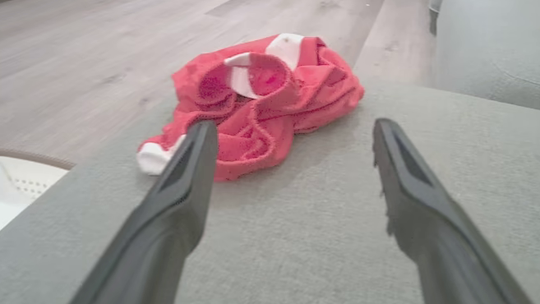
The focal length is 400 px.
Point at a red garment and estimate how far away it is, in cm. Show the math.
Location: (305, 94)
Edge pixels: (148, 139), (351, 72)
Size in pixels = sqrt((351 - 148)**2 + (139 - 72)**2) = 214 px
Actual size ~ 18.2 cm
Depth = focal length * actual size / size in pixels = 400 * 18.2 / 214 = 34.0 cm
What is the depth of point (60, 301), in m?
0.220
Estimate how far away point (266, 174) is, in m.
0.312
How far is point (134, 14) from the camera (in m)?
1.698
